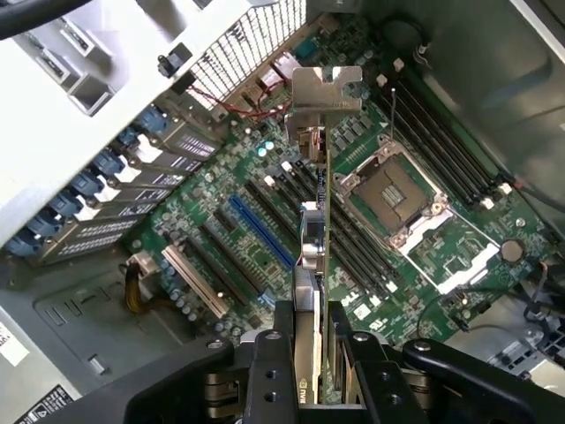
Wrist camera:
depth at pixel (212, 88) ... 262 mm.
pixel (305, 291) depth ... 142 mm.
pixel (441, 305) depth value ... 329 mm.
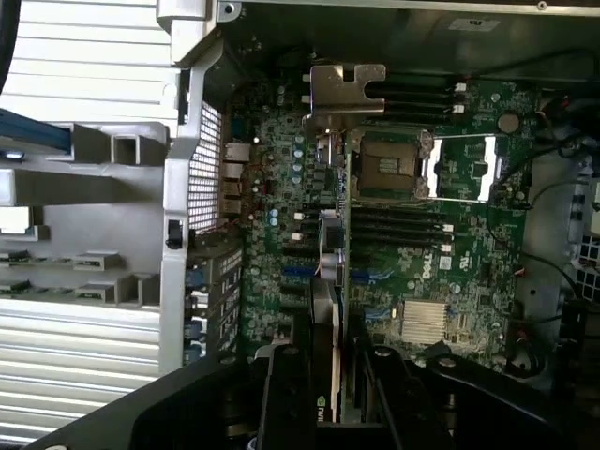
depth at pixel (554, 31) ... 249 mm.
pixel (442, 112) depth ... 360 mm.
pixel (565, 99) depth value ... 320 mm.
